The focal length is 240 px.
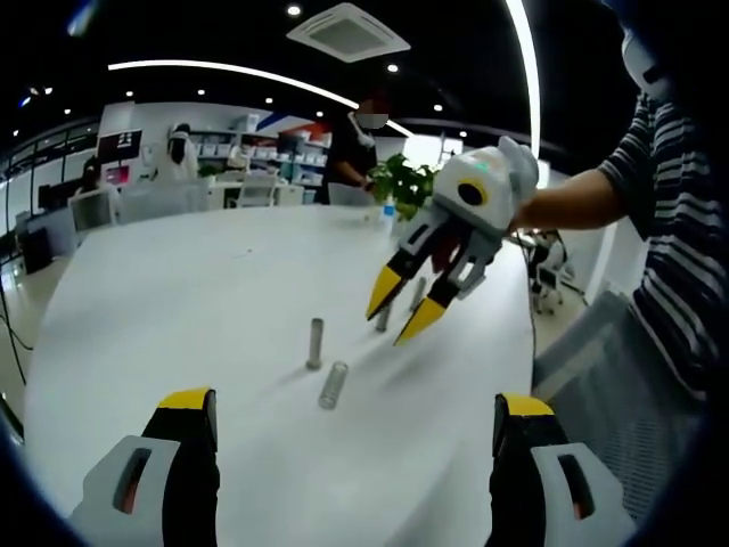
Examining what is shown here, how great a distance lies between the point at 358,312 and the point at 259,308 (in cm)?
14.4

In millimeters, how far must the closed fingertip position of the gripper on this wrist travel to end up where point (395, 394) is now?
121

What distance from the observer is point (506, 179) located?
145mm

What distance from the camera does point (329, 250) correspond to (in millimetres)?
608

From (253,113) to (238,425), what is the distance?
17.769ft

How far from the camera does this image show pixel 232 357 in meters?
0.221

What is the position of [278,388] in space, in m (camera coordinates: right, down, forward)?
(-0.078, 0.099, 0.202)

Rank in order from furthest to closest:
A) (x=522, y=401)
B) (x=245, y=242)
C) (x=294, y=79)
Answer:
(x=294, y=79) > (x=245, y=242) > (x=522, y=401)

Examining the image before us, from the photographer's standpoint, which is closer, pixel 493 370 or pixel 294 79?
pixel 493 370

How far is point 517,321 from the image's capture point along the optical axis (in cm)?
40.8

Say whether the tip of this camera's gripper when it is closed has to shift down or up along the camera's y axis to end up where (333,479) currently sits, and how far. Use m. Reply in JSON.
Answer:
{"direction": "down", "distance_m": 0.083}

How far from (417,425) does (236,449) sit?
0.156 m

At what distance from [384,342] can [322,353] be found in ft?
0.270

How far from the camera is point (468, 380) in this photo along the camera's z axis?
9.85 inches

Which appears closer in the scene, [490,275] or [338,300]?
[338,300]

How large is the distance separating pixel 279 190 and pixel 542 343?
347.2cm

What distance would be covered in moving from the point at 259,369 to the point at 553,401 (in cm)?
35.8

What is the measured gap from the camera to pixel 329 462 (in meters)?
0.144

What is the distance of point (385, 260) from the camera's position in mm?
607

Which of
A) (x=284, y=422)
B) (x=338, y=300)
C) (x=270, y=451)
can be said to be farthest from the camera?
(x=338, y=300)

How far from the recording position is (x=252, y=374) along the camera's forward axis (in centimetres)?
20.8

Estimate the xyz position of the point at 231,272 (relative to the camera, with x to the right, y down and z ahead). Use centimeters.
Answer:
(-23.8, -1.7, 39.9)

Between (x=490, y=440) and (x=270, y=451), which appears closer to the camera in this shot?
(x=270, y=451)

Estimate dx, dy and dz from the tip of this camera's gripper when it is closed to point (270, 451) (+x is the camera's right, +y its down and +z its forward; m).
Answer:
(-0.072, 0.070, 0.025)

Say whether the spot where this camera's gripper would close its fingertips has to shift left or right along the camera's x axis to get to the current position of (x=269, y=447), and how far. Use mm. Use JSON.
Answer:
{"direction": "left", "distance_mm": 74}

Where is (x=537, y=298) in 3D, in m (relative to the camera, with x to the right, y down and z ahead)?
(2.427, 0.216, 2.695)

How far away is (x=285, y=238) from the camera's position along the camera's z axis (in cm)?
64.4
